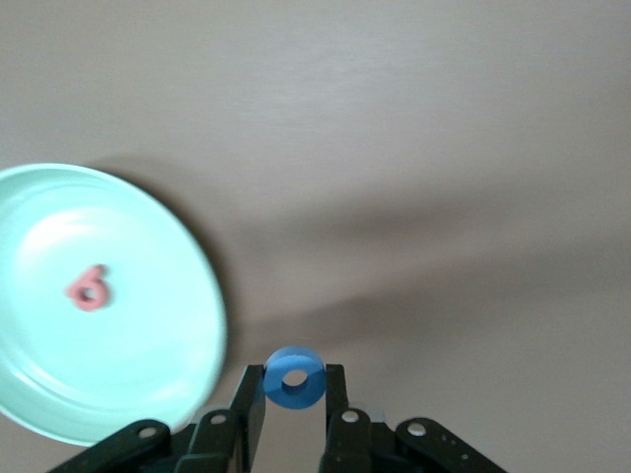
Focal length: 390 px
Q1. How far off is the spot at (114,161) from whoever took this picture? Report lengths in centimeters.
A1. Maybe 25 centimeters.

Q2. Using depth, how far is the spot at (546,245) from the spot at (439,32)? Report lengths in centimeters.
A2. About 14 centimeters apart.

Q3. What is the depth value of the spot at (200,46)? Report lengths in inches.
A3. It's roughly 9 inches from the lens.

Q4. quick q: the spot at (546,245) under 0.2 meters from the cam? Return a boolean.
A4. False

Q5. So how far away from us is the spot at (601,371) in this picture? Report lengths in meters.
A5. Roughly 0.25 meters from the viewpoint.

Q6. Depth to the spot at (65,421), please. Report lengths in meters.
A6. Roughly 0.28 meters from the viewpoint.

